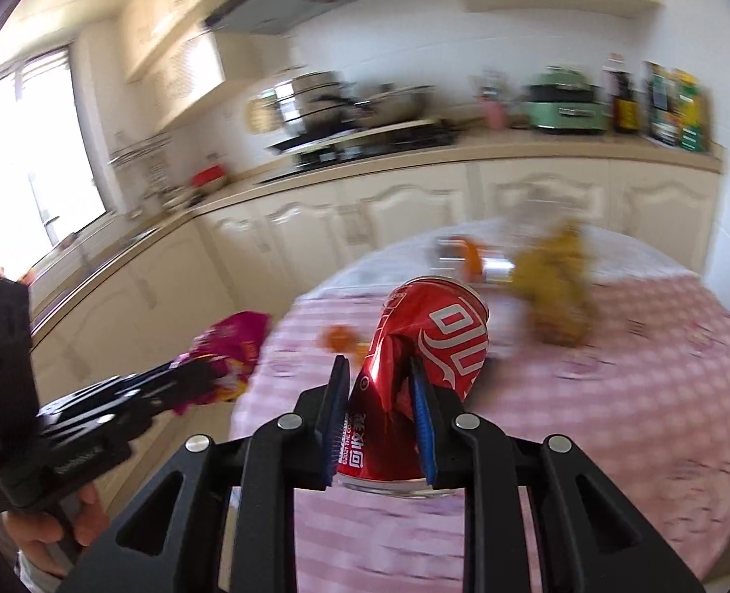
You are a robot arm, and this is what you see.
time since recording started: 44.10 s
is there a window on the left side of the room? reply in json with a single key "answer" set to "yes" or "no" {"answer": "yes"}
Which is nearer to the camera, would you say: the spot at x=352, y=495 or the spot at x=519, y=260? The spot at x=352, y=495
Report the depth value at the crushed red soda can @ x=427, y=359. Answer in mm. 114 mm
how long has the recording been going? 44.10 s
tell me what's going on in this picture a black gripper is holding up a crumpled red can in a kitchen, while another gripper on the left holds a shiny pink and yellow packet. behind them is a table with a pink and white checked cloth and some blurry items on it. cream cabinets and a counter with pots and bottles run along the walls.
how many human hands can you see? there's one hand, down in the lower left.
